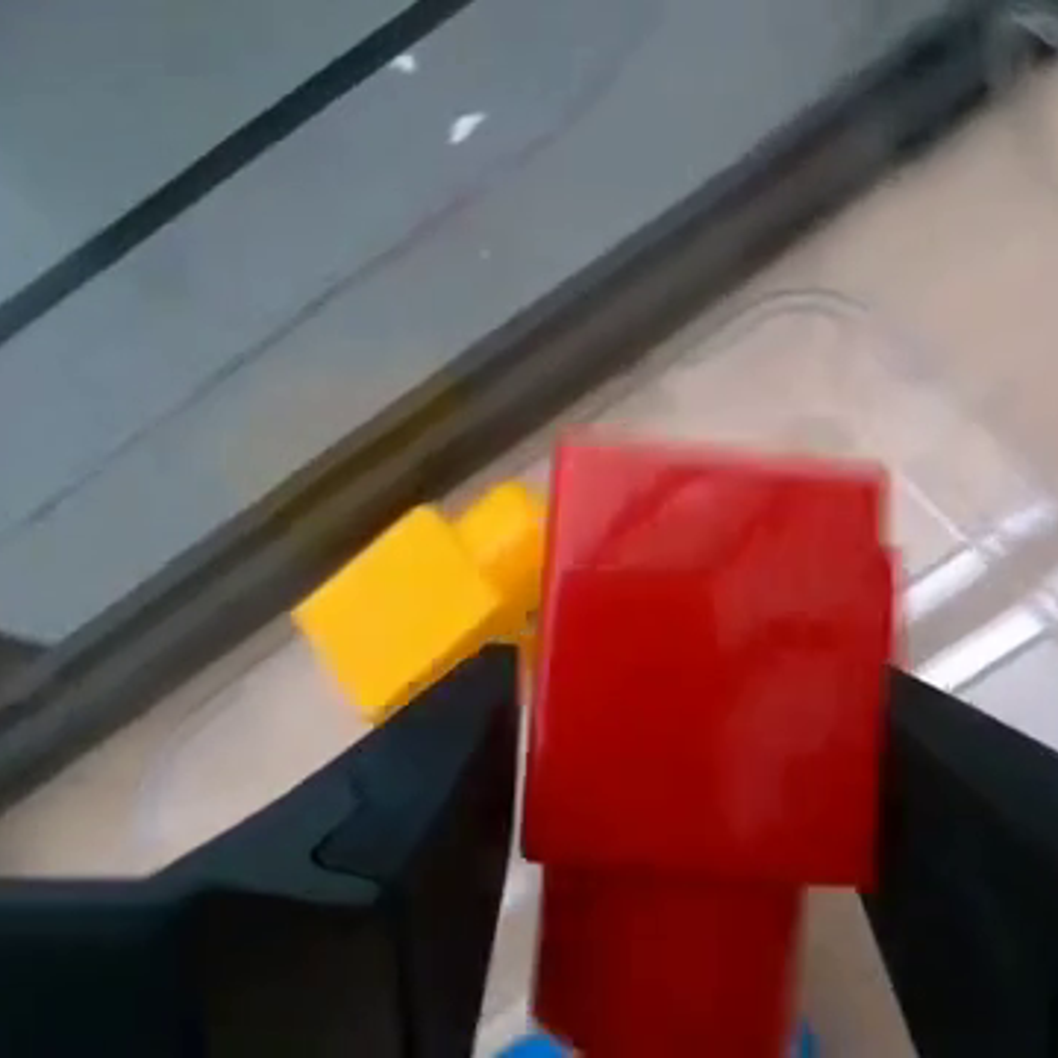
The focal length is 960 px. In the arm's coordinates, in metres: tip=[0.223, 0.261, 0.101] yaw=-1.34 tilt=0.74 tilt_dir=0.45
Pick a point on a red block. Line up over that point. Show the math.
Red block: pixel (721, 571)
Where the gripper would land: (668, 703)
Offset right in the picture: about 0.007 m
Offset up in the picture: about 0.005 m
Picture right, in the arm's axes = (cos(yaw), sin(yaw)) = (cos(-1.34), sin(-1.34)) = (0.229, -0.973)
Picture up, in the arm's axes = (-sin(yaw), cos(yaw)) = (0.973, 0.229)
Move = offset right * picture right + offset up * picture up = 0.007 * (0.229, -0.973) + 0.005 * (0.973, 0.229) = (0.006, -0.006) m
Goal = tip + move = (0.223, 0.261) + (0.006, -0.006) = (0.229, 0.255) m
Distance to move = sqrt(0.006^2 + (-0.006)^2) = 0.008 m
Already lined up (within 0.02 m)? 0.008 < 0.02, so yes
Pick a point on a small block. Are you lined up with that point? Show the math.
Small block: pixel (407, 612)
Where the gripper would land: (668, 703)
Offset right in the picture: about -0.063 m
Offset up in the picture: about 0.035 m
Picture right, in the arm's axes = (cos(yaw), sin(yaw)) = (cos(-1.34), sin(-1.34)) = (0.229, -0.973)
Picture up, in the arm's axes = (-sin(yaw), cos(yaw)) = (0.973, 0.229)
Move = offset right * picture right + offset up * picture up = -0.063 * (0.229, -0.973) + 0.035 * (0.973, 0.229) = (0.020, 0.069) m
Goal = tip + move = (0.223, 0.261) + (0.020, 0.069) = (0.243, 0.330) m
Distance to move = sqrt(0.020^2 + 0.069^2) = 0.072 m
Lined up (within 0.02 m)? 0.072 >= 0.02, so no
